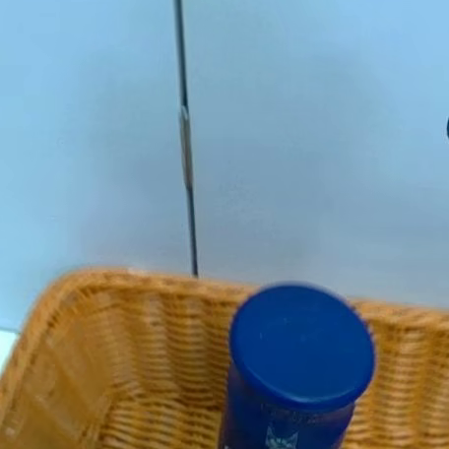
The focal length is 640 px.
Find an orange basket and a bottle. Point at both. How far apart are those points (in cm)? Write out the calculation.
Orange basket: pixel (107, 395), depth ≈ 40.1 cm
Bottle: pixel (300, 341), depth ≈ 22.7 cm
Difference across the image ≈ 12.1 cm
Depth difference = 40.1 − 22.7 = 17.4 cm
Distance = √(difference across the image² + depth difference²) = √(12.1² + 17.4²) = 21.2 cm
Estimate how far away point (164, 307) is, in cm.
38.4
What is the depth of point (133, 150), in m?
0.346
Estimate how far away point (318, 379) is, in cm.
21.5
